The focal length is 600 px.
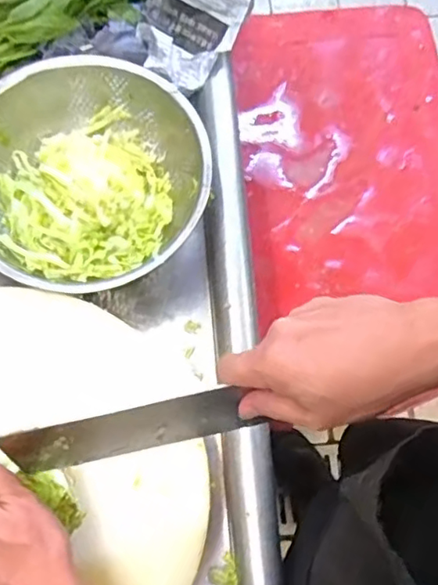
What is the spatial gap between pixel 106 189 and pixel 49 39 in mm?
230

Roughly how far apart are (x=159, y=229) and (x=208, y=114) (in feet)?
0.51

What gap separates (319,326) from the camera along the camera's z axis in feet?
1.20

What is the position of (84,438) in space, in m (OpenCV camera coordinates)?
(-0.095, 0.103, 0.417)

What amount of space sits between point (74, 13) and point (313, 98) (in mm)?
452

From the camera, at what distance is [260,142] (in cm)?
102.6

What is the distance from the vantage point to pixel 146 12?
71.9 centimetres

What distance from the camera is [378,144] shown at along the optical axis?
3.354 ft

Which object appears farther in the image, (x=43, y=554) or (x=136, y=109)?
(x=136, y=109)

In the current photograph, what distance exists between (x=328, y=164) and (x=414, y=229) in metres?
0.18

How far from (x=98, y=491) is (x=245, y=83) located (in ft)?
2.55

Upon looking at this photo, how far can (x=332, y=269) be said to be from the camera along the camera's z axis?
946 millimetres

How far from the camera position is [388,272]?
0.95 metres

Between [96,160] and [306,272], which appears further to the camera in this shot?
[306,272]

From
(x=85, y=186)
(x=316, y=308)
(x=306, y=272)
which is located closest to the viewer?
(x=316, y=308)

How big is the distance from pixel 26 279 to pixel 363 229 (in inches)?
22.73

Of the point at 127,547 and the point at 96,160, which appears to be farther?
the point at 96,160

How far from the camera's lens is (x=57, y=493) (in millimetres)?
441

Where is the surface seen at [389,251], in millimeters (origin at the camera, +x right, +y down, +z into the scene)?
(269, -63, 950)

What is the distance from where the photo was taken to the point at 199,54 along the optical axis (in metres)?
0.70

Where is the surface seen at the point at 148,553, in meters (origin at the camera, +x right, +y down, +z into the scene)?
(-0.058, 0.215, 0.479)

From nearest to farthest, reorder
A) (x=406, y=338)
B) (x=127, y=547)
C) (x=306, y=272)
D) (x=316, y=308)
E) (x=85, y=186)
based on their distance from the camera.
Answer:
(x=406, y=338), (x=316, y=308), (x=127, y=547), (x=85, y=186), (x=306, y=272)

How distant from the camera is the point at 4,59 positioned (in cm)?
71.9
